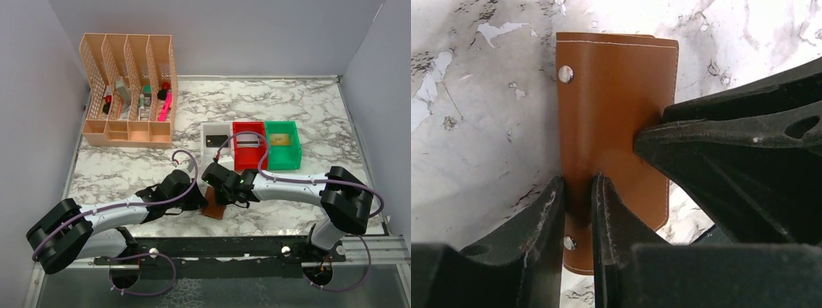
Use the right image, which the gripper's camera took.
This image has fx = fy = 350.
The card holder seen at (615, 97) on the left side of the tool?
nope
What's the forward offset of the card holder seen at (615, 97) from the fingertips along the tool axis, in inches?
1.1
